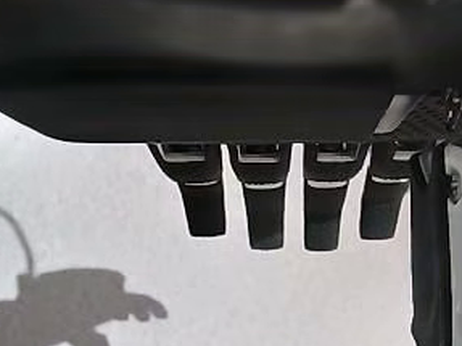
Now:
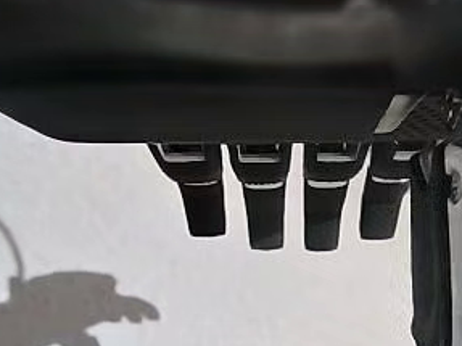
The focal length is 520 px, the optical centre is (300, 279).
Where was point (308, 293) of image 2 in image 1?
out of view
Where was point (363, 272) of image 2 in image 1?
out of view
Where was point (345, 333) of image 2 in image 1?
out of view
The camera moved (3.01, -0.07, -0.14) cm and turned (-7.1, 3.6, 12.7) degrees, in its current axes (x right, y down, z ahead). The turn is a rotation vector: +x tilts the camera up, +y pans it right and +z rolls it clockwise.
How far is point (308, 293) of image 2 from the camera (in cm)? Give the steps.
Same point in image 1: out of view, so can't triangulate
Estimated depth ≈ 79.1 cm
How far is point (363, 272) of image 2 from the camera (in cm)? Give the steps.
Same point in image 1: out of view, so can't triangulate
Estimated depth ≈ 85.0 cm
